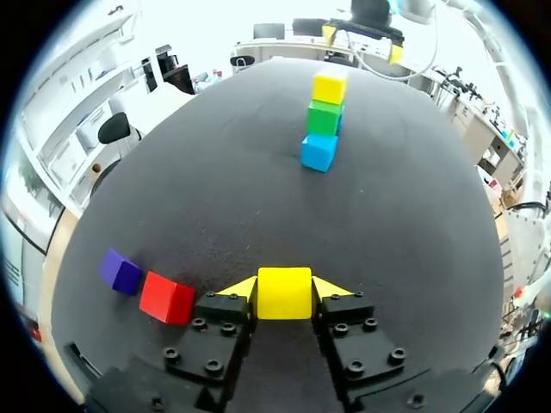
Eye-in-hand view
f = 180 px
1. is the blue cube at (318, 150) thinner than 7 cm across
(Y/N)
Y
2. Find which of the green cube at (322, 122) and the yellow cube at (284, 298) lies farther from the camera.
green cube
3. Between the blue cube at (318, 150) and the red cube at (167, 300), which is at greater depth?
blue cube
